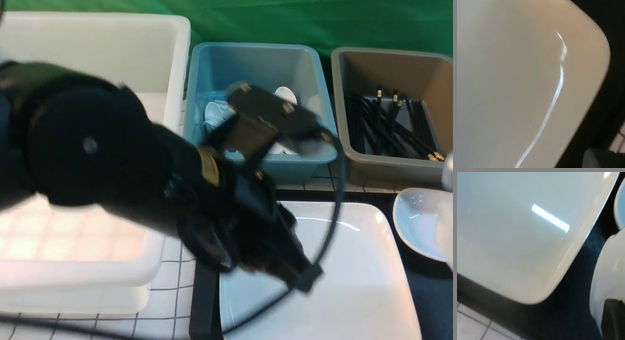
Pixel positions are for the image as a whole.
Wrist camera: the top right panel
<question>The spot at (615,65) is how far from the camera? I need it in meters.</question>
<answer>0.376 meters</answer>
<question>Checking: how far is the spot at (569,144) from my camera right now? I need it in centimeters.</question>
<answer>34.1 centimeters</answer>
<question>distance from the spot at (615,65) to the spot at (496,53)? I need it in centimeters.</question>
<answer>11.0 centimeters</answer>
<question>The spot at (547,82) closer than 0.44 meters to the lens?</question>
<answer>Yes</answer>
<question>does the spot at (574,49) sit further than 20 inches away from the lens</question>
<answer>No</answer>
